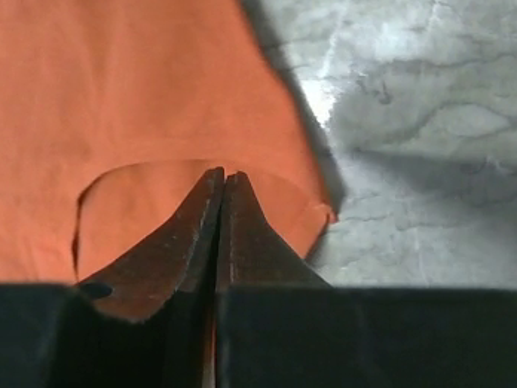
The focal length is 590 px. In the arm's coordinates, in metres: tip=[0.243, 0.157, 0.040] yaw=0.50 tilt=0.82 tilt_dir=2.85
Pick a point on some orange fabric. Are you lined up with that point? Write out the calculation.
Orange fabric: pixel (42, 94)
Where the gripper would land if it went straight down: (283, 153)
Gap right in the picture ≈ -0.117 m
Gap up in the picture ≈ -0.003 m
Picture right, in the arm's axes = (cos(yaw), sin(yaw)) = (cos(0.50), sin(0.50)) = (0.878, 0.479)
Picture up, in the arm's axes = (-sin(yaw), cos(yaw)) = (-0.479, 0.878)
Move = gap right × picture right + gap up × picture up = -0.117 × (0.878, 0.479) + (-0.003) × (-0.479, 0.878) = (-0.101, -0.059) m
Goal = tip + move = (0.243, 0.157) + (-0.101, -0.059) = (0.142, 0.098) m
Distance to move = √((-0.101)² + (-0.059)²) = 0.117 m
Lined up (within 0.02 m)? 0.117 ≥ 0.02, so no
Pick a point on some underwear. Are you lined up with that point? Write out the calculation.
Underwear: pixel (34, 33)
Where the gripper would land if it went straight down: (283, 153)
Gap right in the picture ≈ -0.116 m
Gap up in the picture ≈ 0.021 m
Picture right, in the arm's axes = (cos(yaw), sin(yaw)) = (cos(0.50), sin(0.50)) = (0.878, 0.479)
Picture up, in the arm's axes = (-sin(yaw), cos(yaw)) = (-0.479, 0.878)
Move = gap right × picture right + gap up × picture up = -0.116 × (0.878, 0.479) + 0.021 × (-0.479, 0.878) = (-0.112, -0.037) m
Goal = tip + move = (0.243, 0.157) + (-0.112, -0.037) = (0.131, 0.120) m
Distance to move = √((-0.112)² + (-0.037)²) = 0.118 m
Lined up (within 0.02 m)? 0.118 ≥ 0.02, so no
